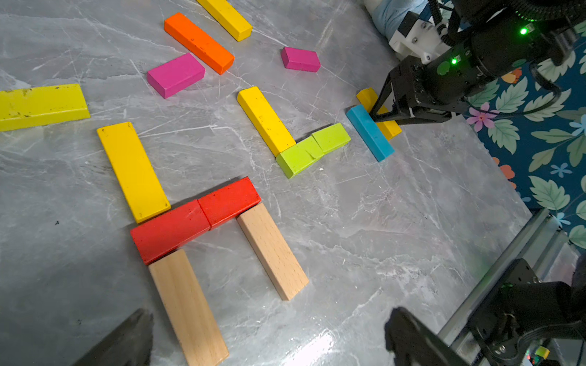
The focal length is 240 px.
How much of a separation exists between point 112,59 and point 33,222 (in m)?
0.178

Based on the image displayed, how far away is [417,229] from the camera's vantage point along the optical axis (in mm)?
369

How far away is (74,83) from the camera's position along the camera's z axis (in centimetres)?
22.8

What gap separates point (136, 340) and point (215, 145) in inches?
8.73

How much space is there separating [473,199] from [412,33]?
0.299 metres

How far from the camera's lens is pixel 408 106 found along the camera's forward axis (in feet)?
1.143

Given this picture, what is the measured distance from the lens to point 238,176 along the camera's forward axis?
0.270 meters

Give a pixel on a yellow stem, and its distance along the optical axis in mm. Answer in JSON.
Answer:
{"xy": [134, 172], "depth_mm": 209}

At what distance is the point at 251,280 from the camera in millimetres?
234

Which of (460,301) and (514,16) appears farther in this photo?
(460,301)

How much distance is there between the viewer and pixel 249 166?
28.0 centimetres

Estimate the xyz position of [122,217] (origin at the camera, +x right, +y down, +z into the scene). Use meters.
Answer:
(-0.151, 0.028, 0.204)

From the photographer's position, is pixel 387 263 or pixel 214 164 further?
pixel 387 263

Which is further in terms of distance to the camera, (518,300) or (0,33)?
(518,300)

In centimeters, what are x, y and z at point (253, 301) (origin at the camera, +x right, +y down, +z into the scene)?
(-3.8, 10.5, 22.8)

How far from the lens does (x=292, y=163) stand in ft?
0.958

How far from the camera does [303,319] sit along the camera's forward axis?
0.799 feet

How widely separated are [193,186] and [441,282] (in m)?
0.347
